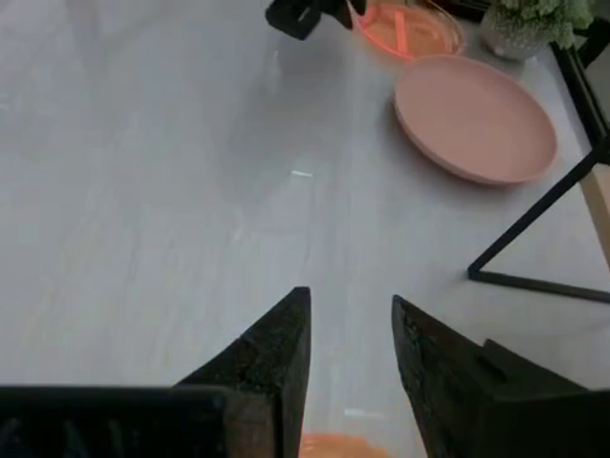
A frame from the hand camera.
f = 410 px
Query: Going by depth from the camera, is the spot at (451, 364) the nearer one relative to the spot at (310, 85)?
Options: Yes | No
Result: Yes
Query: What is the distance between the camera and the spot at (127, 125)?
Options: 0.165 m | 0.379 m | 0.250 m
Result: 0.379 m
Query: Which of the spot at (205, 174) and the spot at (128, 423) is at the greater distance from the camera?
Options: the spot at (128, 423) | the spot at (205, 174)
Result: the spot at (205, 174)
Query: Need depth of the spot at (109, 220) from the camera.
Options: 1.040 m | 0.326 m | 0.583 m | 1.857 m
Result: 0.326 m
